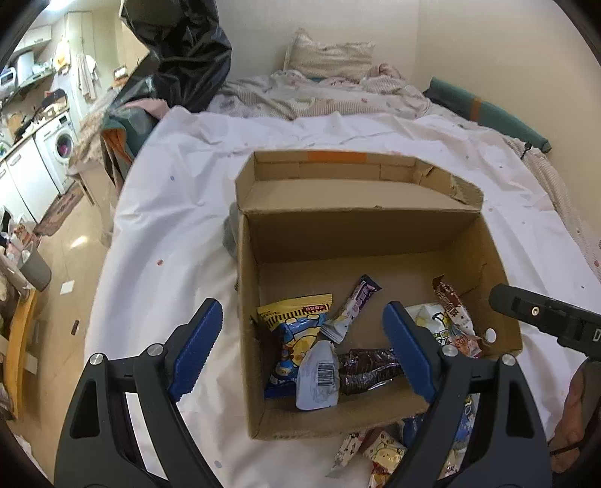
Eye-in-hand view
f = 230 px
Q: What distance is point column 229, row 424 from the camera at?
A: 17.3 cm
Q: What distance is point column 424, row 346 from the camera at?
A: 7.4 cm
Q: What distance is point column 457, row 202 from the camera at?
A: 24.7 cm
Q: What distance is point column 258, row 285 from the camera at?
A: 26.6 cm
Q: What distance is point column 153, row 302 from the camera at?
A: 26.1 cm
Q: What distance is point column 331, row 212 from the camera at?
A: 20.5 cm
